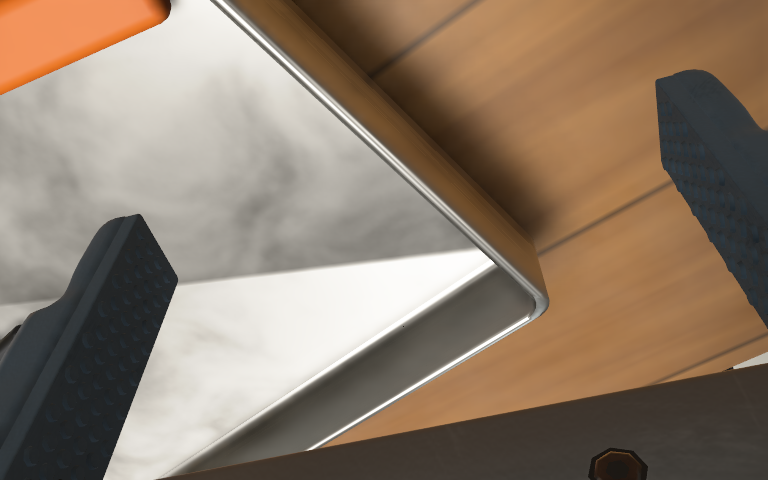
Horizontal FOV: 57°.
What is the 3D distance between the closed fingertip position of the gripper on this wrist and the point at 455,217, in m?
0.120

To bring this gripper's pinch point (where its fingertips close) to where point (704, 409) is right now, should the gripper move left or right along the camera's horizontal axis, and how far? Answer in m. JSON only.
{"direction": "right", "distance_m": 0.026}

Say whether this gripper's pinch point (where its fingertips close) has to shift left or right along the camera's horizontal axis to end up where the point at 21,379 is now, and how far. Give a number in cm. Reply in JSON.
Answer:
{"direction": "left", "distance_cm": 6.2}

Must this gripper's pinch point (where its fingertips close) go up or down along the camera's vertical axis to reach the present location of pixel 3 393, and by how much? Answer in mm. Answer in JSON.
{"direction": "down", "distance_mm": 36}

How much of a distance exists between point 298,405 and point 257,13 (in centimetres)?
22.9

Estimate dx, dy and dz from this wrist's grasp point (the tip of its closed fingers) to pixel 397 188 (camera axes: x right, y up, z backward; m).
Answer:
(0.004, 0.011, -0.157)

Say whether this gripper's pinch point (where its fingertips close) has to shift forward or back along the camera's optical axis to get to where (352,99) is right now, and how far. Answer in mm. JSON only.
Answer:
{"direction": "forward", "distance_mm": 97}

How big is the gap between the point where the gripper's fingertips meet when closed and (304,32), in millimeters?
119

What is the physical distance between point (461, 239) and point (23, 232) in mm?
200

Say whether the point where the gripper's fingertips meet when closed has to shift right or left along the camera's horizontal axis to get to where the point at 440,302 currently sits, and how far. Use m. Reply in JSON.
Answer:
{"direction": "right", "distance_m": 0.026}

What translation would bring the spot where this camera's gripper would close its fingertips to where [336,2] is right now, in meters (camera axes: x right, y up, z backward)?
(-0.020, 0.077, -0.112)

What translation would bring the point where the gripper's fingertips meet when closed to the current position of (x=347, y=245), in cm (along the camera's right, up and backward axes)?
(-1.9, -1.4, -17.6)

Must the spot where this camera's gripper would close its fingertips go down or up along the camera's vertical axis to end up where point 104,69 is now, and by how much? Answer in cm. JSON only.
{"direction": "up", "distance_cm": 5.5}

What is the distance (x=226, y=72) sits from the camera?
27.7cm

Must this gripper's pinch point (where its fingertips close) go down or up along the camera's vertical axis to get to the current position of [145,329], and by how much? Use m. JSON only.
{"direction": "down", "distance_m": 0.030}

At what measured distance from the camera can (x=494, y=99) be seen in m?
0.290

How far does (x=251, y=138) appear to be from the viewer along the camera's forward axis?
0.969ft

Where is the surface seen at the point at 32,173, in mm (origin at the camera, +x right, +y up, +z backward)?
(-151, 28, -306)

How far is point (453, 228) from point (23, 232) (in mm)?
196

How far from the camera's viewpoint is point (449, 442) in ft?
0.221
